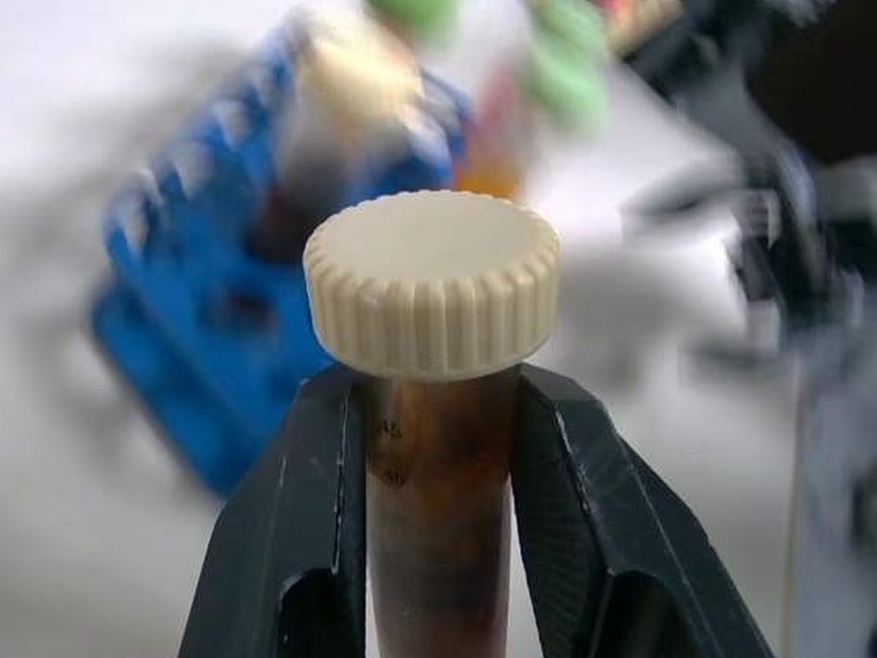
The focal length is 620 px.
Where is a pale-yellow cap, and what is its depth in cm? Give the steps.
Pixel: (433, 283)
Endpoints: (308, 286), (557, 286)
Size in the image = 557 - 308 = 249 px
Real size ≈ 3.0 cm
Distance = focal length · real size / size in the image = 620 · 3.0 / 249 = 7.5 cm
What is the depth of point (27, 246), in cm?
22.0
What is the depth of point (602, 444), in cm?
7.2
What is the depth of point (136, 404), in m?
0.205
